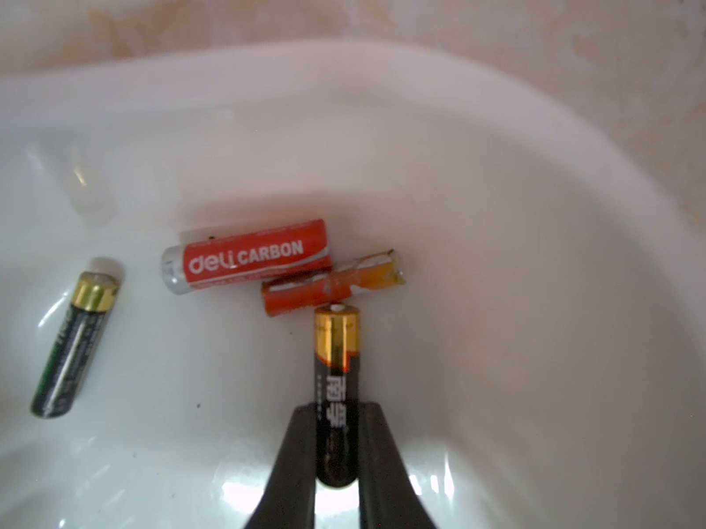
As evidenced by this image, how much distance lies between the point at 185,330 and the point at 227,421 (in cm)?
3.2

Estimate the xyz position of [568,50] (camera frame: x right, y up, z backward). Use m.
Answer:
(0.069, 0.064, -0.099)

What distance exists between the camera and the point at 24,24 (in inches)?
3.47

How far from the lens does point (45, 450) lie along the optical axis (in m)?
0.09

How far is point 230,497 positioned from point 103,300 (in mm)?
73

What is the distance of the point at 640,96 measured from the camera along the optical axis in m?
0.10

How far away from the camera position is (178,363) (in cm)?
9.4

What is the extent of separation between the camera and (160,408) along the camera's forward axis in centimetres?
9.4

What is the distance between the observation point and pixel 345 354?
8.8 centimetres

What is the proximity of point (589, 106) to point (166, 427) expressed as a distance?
170mm

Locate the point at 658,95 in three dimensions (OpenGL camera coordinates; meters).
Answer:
(0.098, 0.051, -0.101)

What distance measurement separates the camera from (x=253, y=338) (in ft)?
0.31

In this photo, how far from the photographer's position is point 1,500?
0.09 metres

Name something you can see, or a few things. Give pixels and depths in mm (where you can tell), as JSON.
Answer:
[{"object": "red battery", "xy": [246, 261], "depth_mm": 84}, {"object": "torn orange battery", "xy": [332, 283], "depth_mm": 89}, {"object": "green-black battery", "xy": [74, 353], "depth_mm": 84}, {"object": "white box", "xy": [504, 320]}, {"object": "black-and-gold battery", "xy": [336, 366], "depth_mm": 88}]

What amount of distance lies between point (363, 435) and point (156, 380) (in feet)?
0.23
